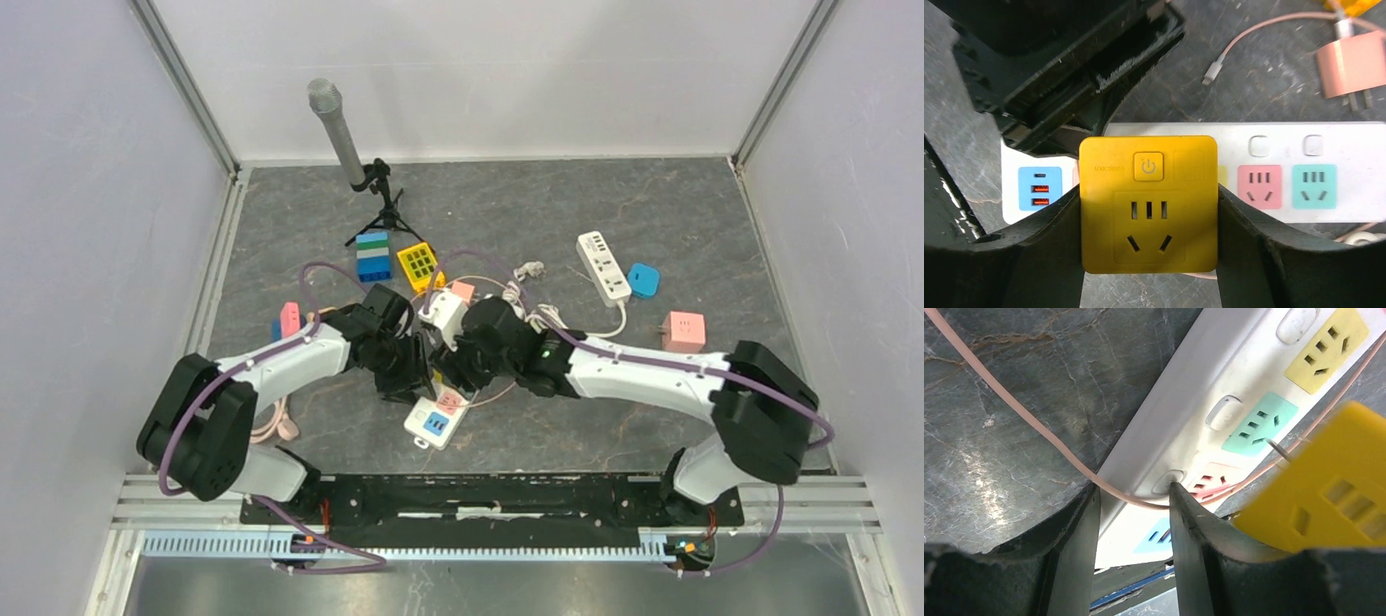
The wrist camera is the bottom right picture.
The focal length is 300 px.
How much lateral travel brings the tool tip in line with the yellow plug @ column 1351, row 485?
70 mm to the right.

